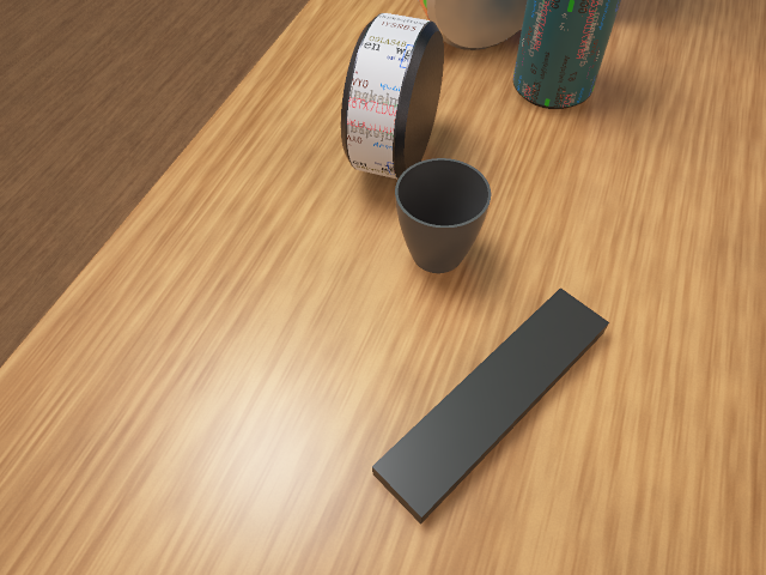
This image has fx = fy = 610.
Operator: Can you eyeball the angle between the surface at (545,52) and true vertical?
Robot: 0 deg.
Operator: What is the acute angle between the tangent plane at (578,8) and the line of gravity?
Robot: 0 deg.
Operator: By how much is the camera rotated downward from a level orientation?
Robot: 55 deg.
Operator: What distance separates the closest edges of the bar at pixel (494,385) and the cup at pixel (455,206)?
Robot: 4.5 cm.
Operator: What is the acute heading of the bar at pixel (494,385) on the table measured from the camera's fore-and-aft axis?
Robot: 48 deg.
